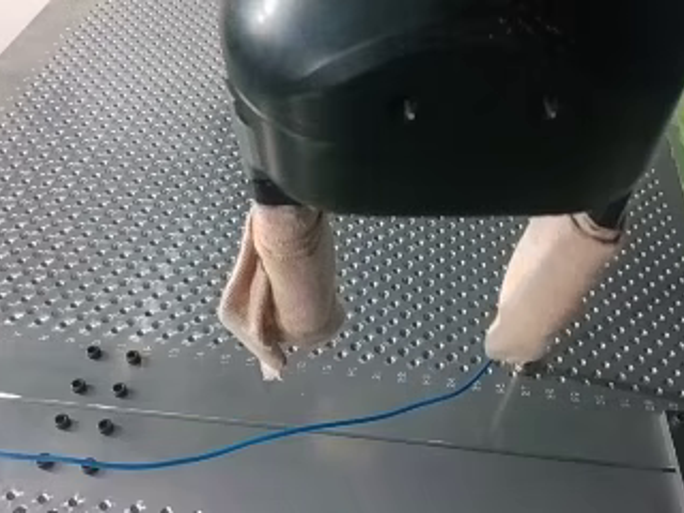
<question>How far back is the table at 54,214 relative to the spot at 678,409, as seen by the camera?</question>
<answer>The gap is 0.117m.</answer>
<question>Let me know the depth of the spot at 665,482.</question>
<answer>Depth: 0.458m.</answer>
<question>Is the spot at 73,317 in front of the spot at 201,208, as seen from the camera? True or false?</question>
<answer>True</answer>
